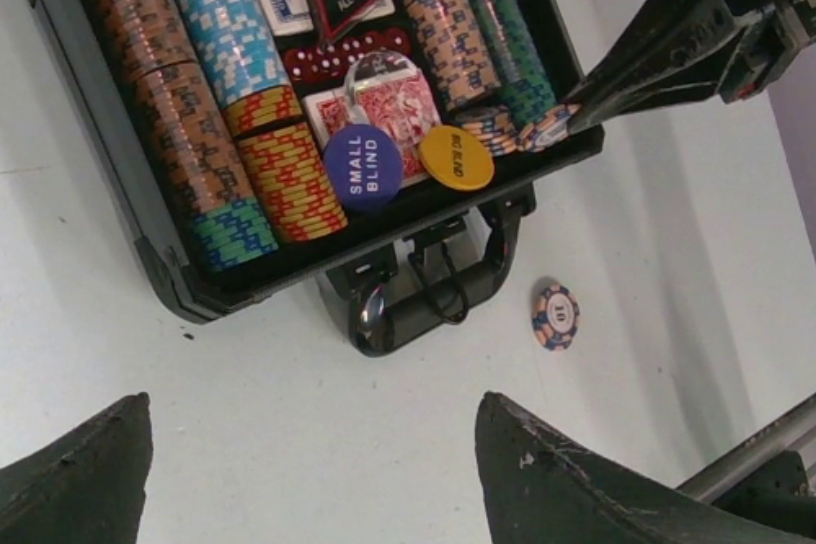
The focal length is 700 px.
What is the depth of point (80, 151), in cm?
33.8
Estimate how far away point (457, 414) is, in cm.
43.7
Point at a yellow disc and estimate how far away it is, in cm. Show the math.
Position in the image: (454, 156)
Edges: (424, 137), (488, 180)
Apparent size = √((488 - 424)² + (180 - 137)²) = 77 px
Real size ≈ 4.5 cm
Depth = focal length · real size / apparent size = 700 · 4.5 / 77 = 40.9 cm
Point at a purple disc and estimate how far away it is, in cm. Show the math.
Position in the image: (363, 164)
Edges: (349, 126), (381, 206)
Apparent size = √((381 - 349)² + (206 - 126)²) = 86 px
Real size ≈ 4.6 cm
Depth = focal length · real size / apparent size = 700 · 4.6 / 86 = 37.4 cm
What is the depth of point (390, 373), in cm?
41.5
